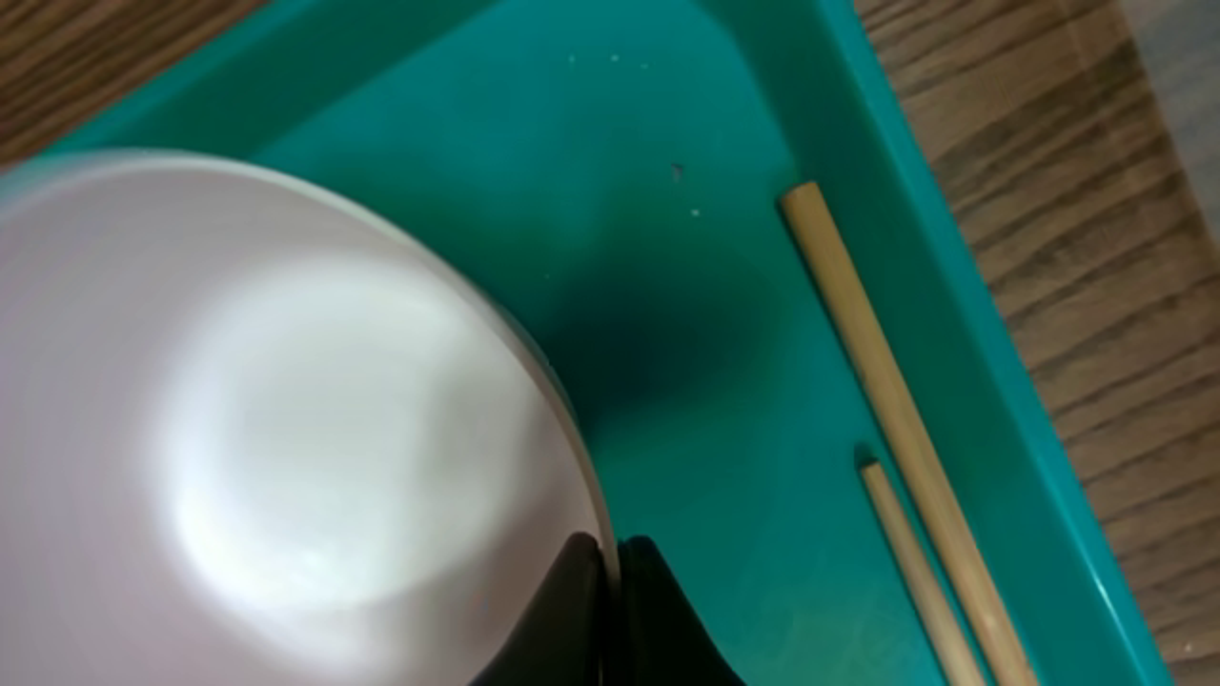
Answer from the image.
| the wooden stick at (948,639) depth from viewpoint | 0.125m |
